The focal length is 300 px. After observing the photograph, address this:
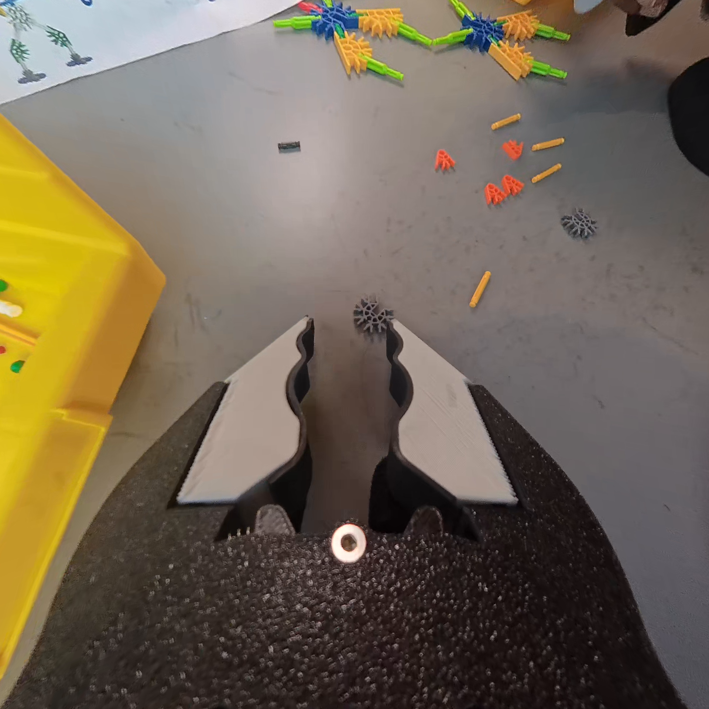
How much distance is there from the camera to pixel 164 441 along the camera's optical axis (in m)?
0.076

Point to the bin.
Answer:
[57,307]

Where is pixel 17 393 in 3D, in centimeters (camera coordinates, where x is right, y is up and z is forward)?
(-10.5, -1.2, 9.2)

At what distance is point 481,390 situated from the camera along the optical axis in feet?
0.306

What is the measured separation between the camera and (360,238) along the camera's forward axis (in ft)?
0.597

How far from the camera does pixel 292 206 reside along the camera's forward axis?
0.185 meters

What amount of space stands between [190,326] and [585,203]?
0.872 ft

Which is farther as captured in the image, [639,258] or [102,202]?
[639,258]

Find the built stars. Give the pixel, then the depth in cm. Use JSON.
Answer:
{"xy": [337, 22], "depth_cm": 23.0}

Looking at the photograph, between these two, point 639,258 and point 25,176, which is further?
point 639,258

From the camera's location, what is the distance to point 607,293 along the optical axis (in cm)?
18.5

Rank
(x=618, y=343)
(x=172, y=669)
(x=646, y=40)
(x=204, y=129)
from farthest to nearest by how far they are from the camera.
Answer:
(x=646, y=40), (x=204, y=129), (x=618, y=343), (x=172, y=669)

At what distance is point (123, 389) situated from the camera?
0.472 ft

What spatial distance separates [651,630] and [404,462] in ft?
0.546

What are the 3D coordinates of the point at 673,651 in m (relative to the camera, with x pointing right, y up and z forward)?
(0.140, -0.131, 0.131)

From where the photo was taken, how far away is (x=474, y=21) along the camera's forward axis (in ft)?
0.799

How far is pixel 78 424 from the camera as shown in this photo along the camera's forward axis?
101 mm

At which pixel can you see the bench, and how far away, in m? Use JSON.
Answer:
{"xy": [230, 214], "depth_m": 0.179}

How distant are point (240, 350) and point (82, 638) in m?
0.121

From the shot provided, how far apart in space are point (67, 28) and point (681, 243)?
441 mm
